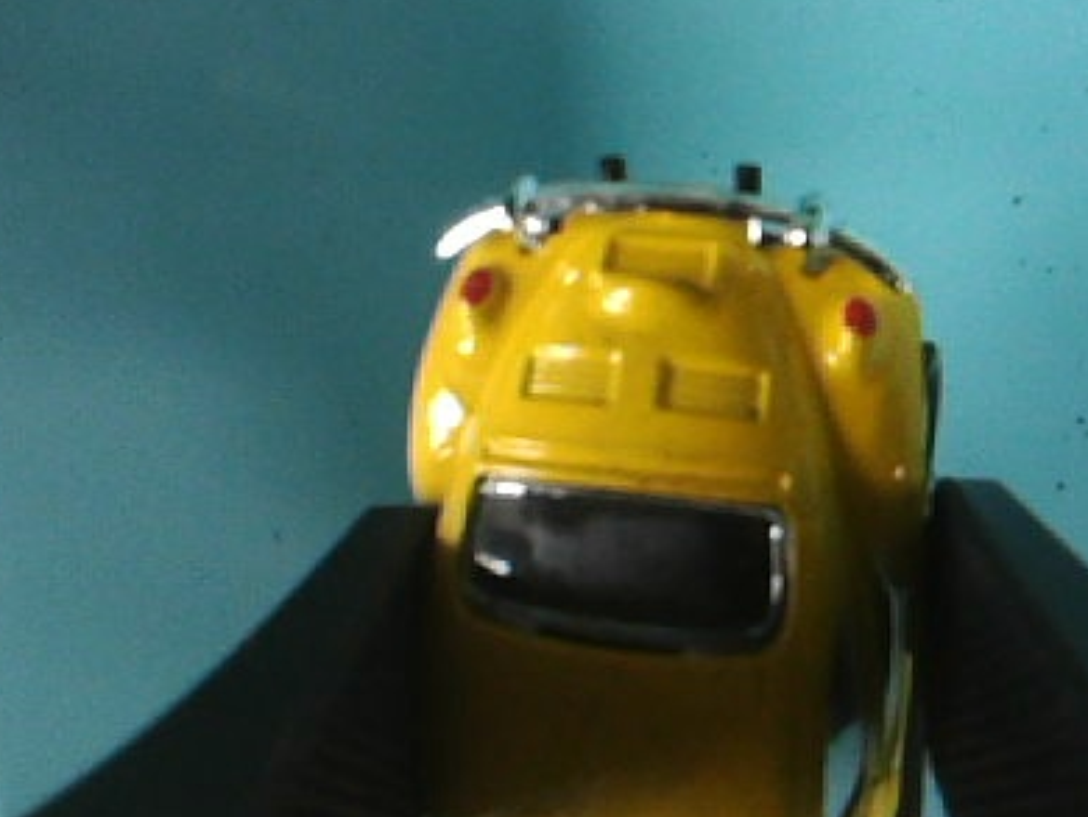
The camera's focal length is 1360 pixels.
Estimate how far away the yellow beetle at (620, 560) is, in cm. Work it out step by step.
Actual span ≈ 3.8 cm
Edges: (436, 560), (916, 560)
Span in pixels = 916 − 436 = 480 px
Distance = focal length × actual span ÷ span in pixels = 1360 × 3.8 ÷ 480 = 10.8 cm
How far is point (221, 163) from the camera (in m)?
0.204
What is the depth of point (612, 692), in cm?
9.8
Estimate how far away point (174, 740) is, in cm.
7.8
